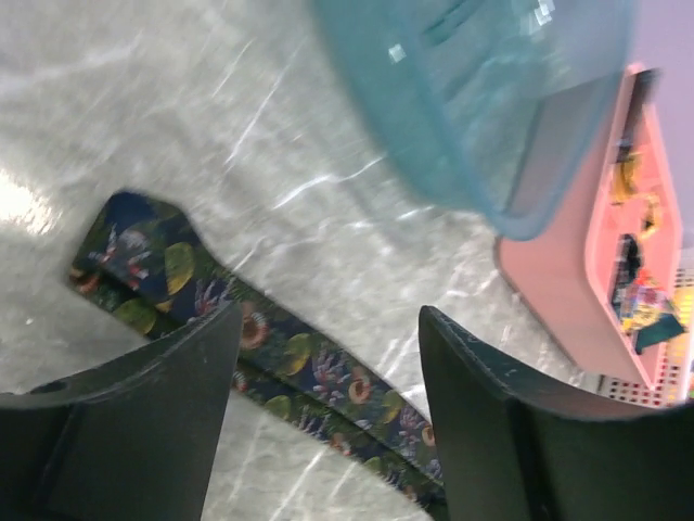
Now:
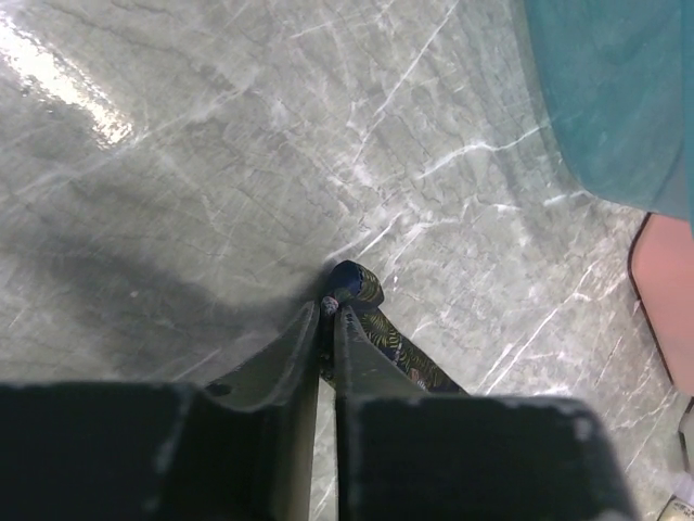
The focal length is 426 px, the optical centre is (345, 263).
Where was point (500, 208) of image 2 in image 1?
[356, 226]
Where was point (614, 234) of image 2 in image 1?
[475, 238]
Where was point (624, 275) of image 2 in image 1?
[494, 271]
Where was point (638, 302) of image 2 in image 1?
[515, 294]
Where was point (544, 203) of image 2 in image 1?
[398, 218]
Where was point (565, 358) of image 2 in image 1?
hidden
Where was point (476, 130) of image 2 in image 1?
[319, 167]
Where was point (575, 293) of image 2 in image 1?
[449, 291]
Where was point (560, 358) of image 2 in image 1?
hidden
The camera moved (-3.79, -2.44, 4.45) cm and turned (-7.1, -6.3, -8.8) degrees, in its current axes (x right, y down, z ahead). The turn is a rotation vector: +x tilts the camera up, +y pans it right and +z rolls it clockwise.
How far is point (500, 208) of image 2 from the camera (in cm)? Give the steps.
In image 1: (356, 226)
Lens distortion: small
Without the rotation = (356, 226) rotated by (7.1, 6.3, 8.8) degrees = (414, 177)
Parallax in x = 414 - 500 = -86 px
Pixels from centre = 414 - 345 = 69 px
Depth = (focal length * move right - pixels from centre * move ahead) / parallax = (426 * (-3.79) - 69 * 4.45) / (-86) = (-1614.54 - 307.05) / (-86) = -1921.59 / (-86) = 22.3 cm
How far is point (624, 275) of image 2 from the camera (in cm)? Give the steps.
In image 1: (494, 271)
Lens distortion: small
Without the rotation = (494, 271) rotated by (7.1, 6.3, 8.8) degrees = (550, 245)
Parallax in x = 550 - 624 = -74 px
Pixels from centre = 550 - 345 = 205 px
Depth = (focal length * move right - pixels from centre * move ahead) / parallax = (426 * (-3.79) - 205 * 4.45) / (-74) = (-1614.54 - 912.25) / (-74) = -2526.79 / (-74) = 34.1 cm
